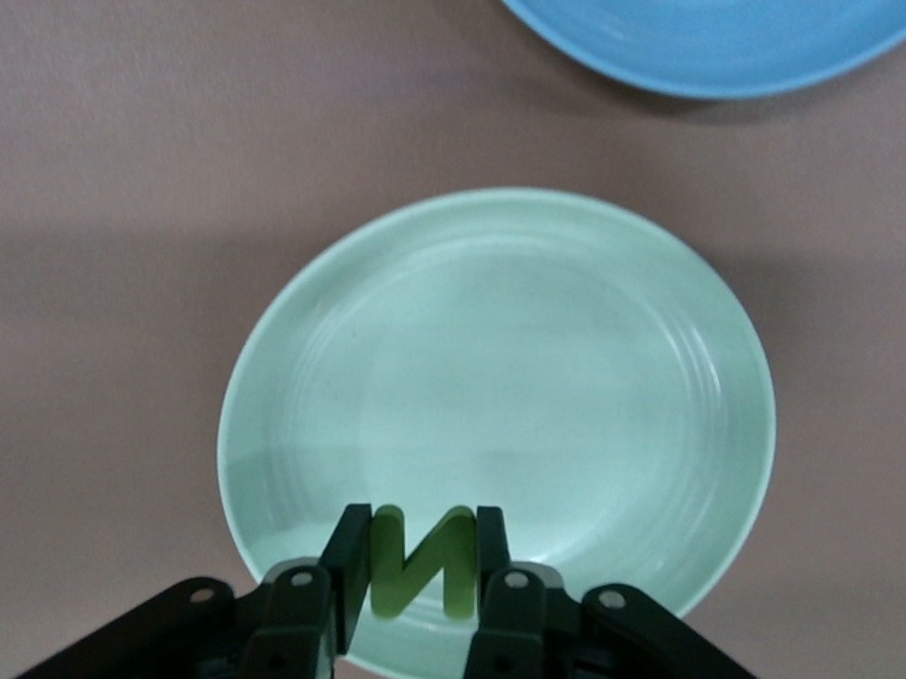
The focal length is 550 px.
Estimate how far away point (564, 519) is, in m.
0.225
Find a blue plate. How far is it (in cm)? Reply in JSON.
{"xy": [687, 48], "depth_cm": 16.7}
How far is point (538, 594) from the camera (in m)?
0.113
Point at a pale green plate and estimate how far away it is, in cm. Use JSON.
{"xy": [520, 350], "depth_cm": 20.2}
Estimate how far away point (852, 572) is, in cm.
24.9
